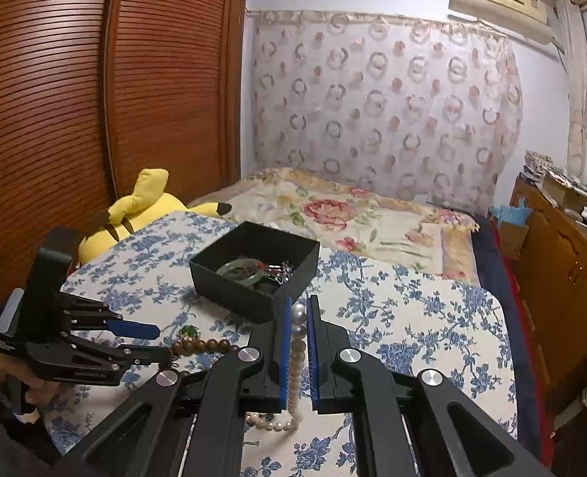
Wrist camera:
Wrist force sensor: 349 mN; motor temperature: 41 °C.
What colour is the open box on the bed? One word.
Black
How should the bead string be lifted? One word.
Gently
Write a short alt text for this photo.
A robot gripper reaches over a bed with a floral cover, an open box and strings of beads.
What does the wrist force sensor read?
The wrist force sensor reads 349 mN.
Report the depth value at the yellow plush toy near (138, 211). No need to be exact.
0.7 m
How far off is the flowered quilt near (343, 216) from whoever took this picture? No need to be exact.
1.2 m
